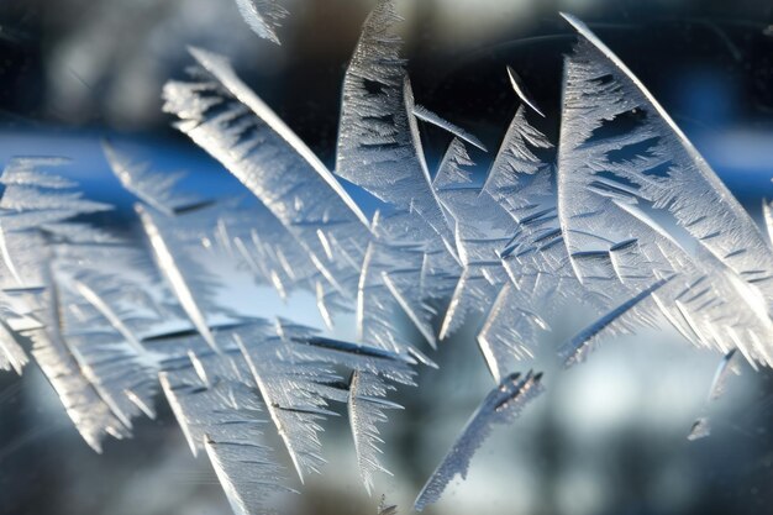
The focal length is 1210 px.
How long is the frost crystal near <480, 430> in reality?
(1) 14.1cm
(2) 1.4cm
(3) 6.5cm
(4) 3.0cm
2
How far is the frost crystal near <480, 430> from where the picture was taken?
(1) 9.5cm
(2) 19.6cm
1
